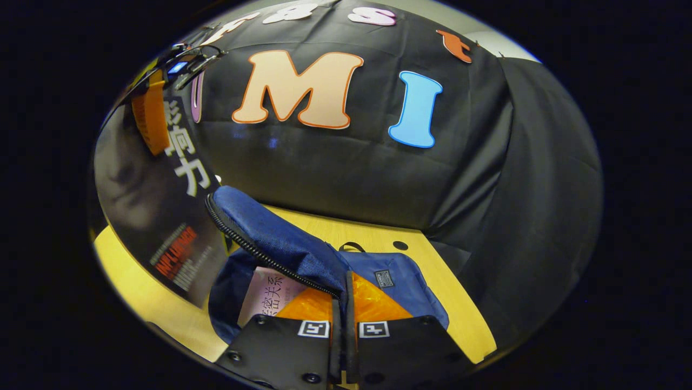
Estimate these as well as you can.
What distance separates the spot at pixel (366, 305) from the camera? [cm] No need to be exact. 9 cm
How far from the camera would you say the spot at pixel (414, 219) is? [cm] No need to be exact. 60 cm
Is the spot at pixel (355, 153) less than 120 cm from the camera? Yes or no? yes
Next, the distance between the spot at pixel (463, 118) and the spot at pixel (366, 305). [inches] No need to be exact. 26 in
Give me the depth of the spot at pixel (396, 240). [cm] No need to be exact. 55 cm
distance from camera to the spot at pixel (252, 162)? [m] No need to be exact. 0.50 m
